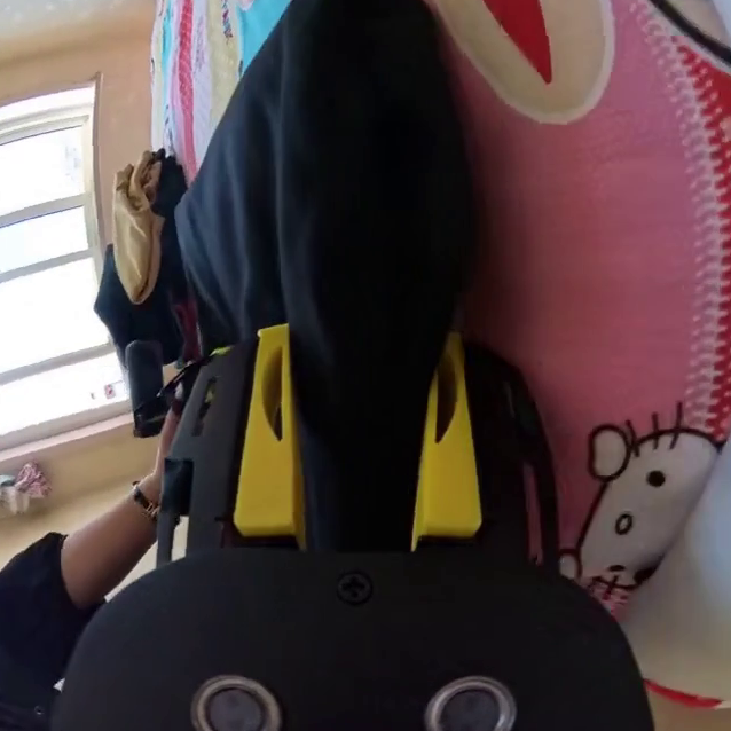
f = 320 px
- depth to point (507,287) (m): 0.090
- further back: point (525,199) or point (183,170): point (183,170)
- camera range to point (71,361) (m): 1.303
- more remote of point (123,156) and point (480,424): point (123,156)
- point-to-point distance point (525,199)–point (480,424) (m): 0.063
